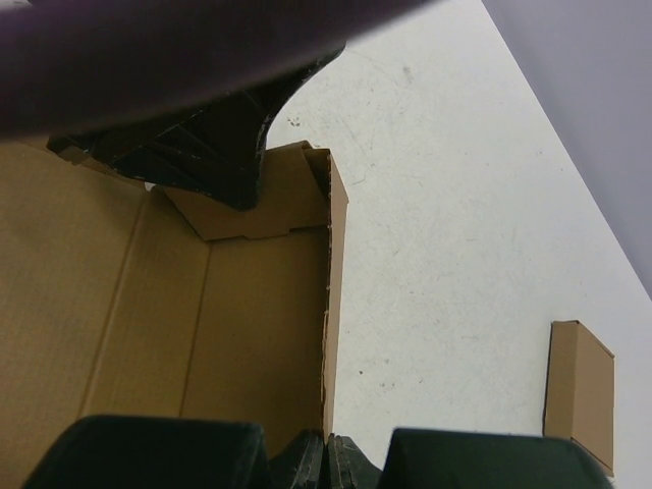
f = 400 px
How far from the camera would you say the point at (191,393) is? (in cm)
Roughly 17.8 cm.

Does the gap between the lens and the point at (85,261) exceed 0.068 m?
Yes.

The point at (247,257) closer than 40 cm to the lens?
Yes.

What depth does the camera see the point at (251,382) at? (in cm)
Roughly 17.5 cm.

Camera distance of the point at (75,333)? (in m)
Roughly 0.150 m.

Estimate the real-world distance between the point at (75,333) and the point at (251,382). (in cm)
Roughly 7.2 cm.

